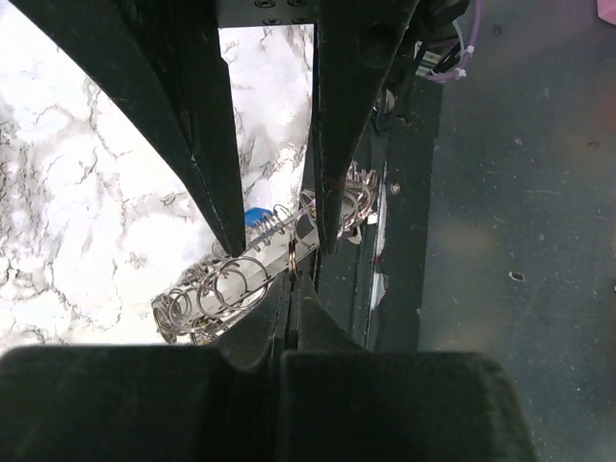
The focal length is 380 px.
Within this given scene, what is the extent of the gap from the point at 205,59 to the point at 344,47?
0.044 metres

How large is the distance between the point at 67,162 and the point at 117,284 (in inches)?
4.45

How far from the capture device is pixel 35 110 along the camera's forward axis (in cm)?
31.4

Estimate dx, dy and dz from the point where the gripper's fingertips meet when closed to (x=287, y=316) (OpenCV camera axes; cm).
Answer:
(0.0, 0.3, -4.8)

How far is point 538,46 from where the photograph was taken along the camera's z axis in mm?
499

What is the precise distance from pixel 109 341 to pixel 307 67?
0.325 m

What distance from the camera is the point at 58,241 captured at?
0.314 m

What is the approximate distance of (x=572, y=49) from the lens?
0.518m

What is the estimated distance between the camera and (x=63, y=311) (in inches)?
12.27

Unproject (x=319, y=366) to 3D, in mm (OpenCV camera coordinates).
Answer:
(1, 11, 33)

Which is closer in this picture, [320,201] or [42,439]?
[42,439]

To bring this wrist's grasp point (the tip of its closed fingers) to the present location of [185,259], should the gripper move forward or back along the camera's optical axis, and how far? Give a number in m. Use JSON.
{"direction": "forward", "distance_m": 0.196}

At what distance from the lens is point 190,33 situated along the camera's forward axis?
0.088 meters

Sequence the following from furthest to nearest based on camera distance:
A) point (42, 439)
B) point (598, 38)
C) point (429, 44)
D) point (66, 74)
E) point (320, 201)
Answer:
point (598, 38), point (429, 44), point (66, 74), point (320, 201), point (42, 439)

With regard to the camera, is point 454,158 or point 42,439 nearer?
point 42,439

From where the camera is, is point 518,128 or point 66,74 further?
point 518,128

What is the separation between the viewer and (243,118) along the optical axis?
0.370 metres

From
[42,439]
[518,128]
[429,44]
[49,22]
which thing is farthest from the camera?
[518,128]

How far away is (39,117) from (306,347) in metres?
0.350

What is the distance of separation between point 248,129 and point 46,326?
24.7 centimetres

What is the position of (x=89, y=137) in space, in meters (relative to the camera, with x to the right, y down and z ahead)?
(-0.193, -0.086, 0.326)

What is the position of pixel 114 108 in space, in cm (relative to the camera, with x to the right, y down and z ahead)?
(-17.6, -11.4, 33.4)

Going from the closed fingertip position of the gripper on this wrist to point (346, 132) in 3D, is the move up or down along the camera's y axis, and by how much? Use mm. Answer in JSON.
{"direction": "up", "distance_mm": 44}

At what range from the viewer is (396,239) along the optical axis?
0.412m

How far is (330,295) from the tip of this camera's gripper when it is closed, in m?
0.243

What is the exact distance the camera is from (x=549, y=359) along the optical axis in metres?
0.472

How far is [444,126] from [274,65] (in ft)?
0.680
